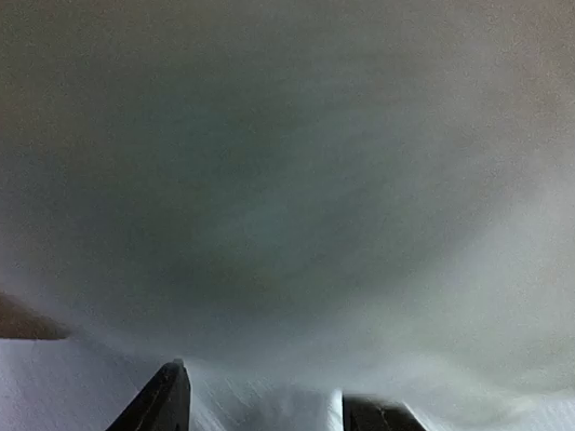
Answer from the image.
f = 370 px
| pixel (136, 406) camera distance | 7.0 centimetres |
| point-to-point distance pixel (482, 425)–pixel (136, 406) | 12.7 centimetres |
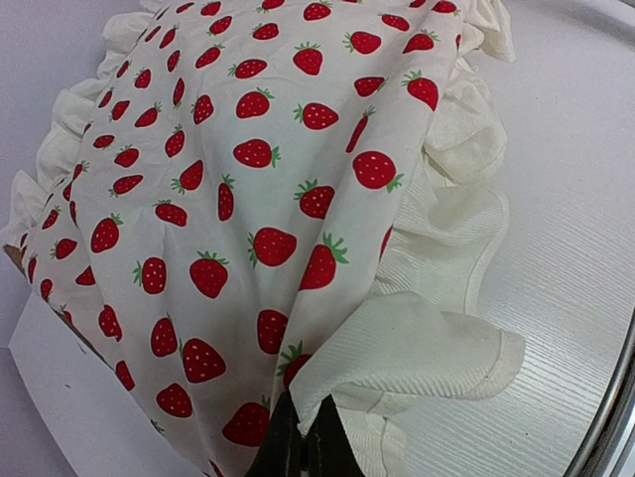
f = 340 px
| pixel (177, 77) camera distance | 19.2 centimetres |
| point-to-point distance pixel (177, 77)–pixel (143, 216) | 9.7 centimetres |
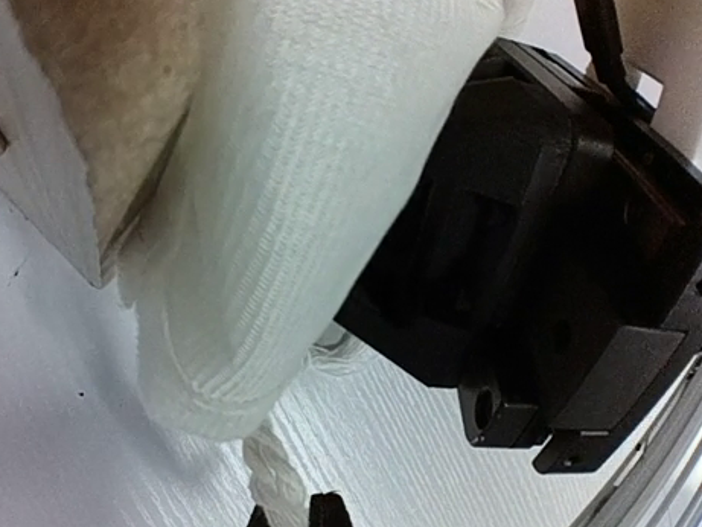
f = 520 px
| pixel (459, 134) camera distance | 8.9 centimetres |
| point-to-point distance pixel (51, 489)–pixel (474, 418) | 12.5 centimetres |
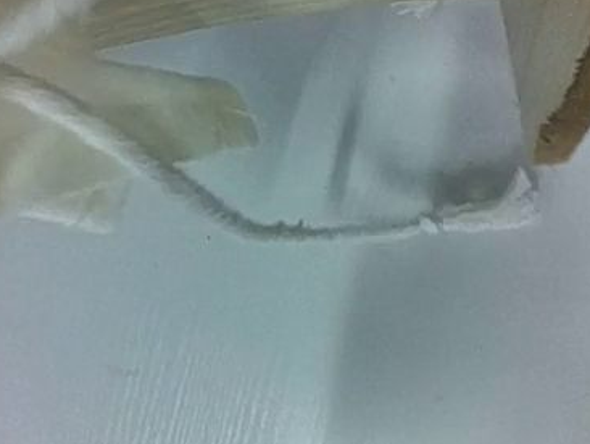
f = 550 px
| pixel (389, 188) camera distance | 20.8 centimetres |
| point-to-point distance pixel (535, 149)–pixel (574, 215) | 3.2 centimetres |
